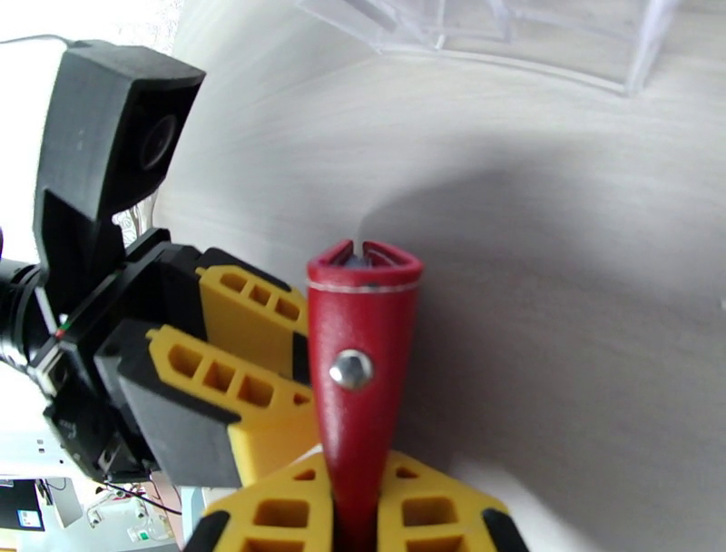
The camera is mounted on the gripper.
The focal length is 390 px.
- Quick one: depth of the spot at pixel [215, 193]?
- 26.5 centimetres.
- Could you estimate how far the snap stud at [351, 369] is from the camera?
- 5.7 centimetres.
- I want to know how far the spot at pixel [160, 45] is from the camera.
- 52.9 centimetres.
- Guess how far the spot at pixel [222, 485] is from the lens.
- 10.5 centimetres.
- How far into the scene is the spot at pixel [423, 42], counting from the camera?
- 10.4 centimetres.
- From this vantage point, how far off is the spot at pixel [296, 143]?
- 16.9 centimetres.
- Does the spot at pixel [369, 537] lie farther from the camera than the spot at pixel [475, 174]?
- No.
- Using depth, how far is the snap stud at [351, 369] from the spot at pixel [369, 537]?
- 4.1 centimetres.
